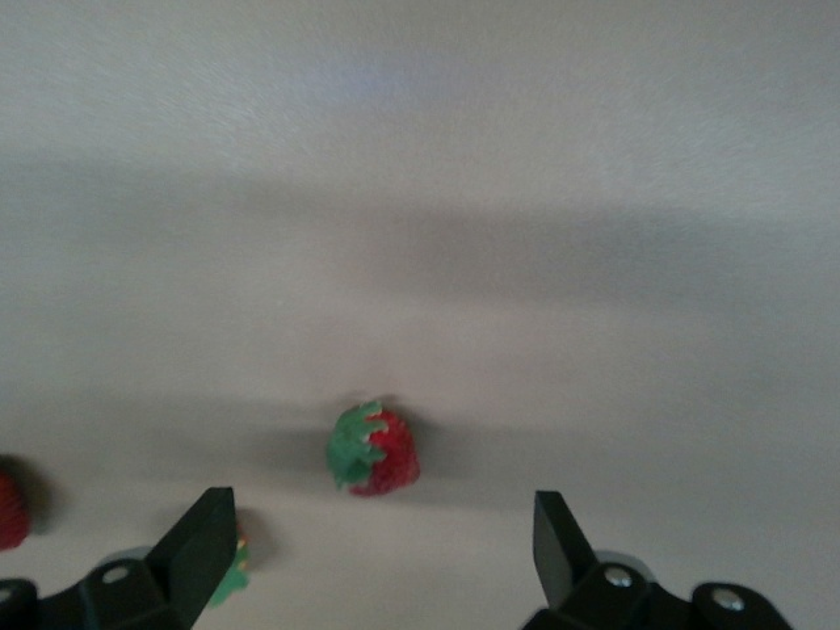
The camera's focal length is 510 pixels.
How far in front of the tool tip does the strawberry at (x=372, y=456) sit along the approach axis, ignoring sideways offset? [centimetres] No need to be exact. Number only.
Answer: 1
